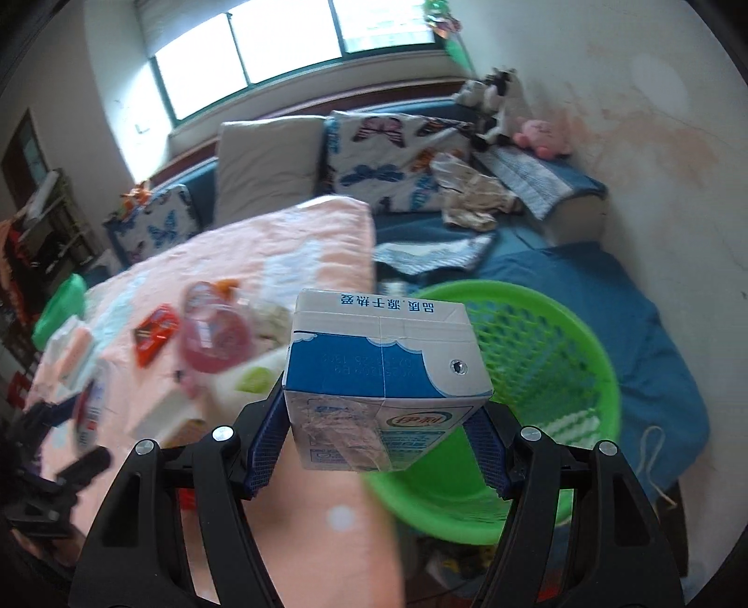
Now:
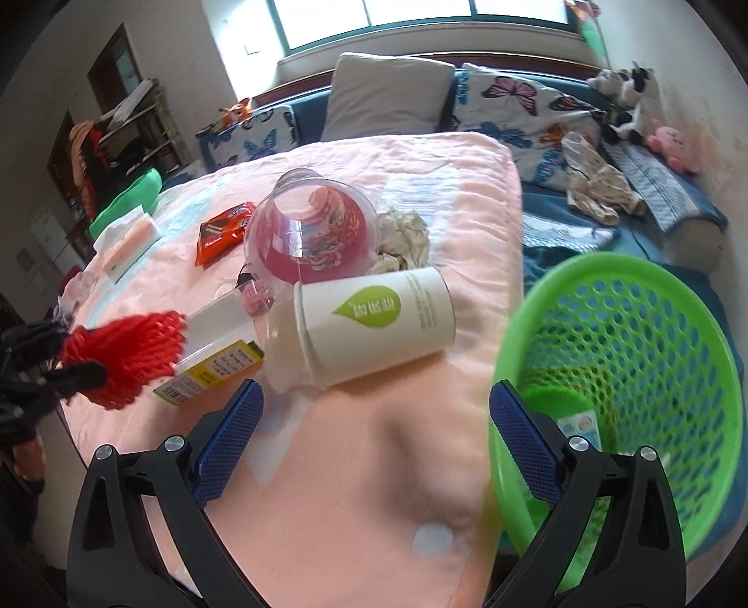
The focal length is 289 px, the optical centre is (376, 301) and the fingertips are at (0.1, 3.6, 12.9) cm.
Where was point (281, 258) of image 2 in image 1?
[199, 355]
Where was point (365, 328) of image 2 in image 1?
[260, 395]
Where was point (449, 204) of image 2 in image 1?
[313, 279]
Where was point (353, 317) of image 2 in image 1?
[251, 391]
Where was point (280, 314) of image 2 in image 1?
[208, 395]
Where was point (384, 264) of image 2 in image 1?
[265, 346]
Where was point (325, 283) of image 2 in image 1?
[231, 368]
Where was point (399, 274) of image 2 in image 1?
[273, 355]
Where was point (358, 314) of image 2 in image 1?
[253, 388]
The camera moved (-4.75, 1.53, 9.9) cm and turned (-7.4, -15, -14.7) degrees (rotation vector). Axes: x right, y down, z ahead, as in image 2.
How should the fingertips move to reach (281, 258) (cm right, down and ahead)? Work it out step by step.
Match in image 1: (199, 355)
Lens distortion: too large to triangulate
Depth ≈ 19.0 cm
Right of the camera ≈ -6.5 cm
Down from the camera ≈ -3.0 cm
From the fingertips = (right, down, depth) − fingertips = (-6.5, -3.0, 19.0) − (0.1, 3.6, 12.9) = (-6.6, -6.6, 6.1) cm
Between the fingers? no
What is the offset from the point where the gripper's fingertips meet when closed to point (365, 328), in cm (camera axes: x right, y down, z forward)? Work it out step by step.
Match in image 1: (260, 395)
Lens distortion: too large to triangulate
Depth ≈ 14.5 cm
Right of the camera = (x − centre x) × depth / focal length = (365 − 376) × 14.5 / 289 = -0.6 cm
Down from the camera = (y − centre y) × depth / focal length = (328 − 301) × 14.5 / 289 = 1.4 cm
From the fingertips = (right, down, depth) − fingertips = (-0.6, 1.4, 14.5) − (0.1, 3.6, 12.9) = (-0.7, -2.2, 1.6) cm
Between the fingers? no
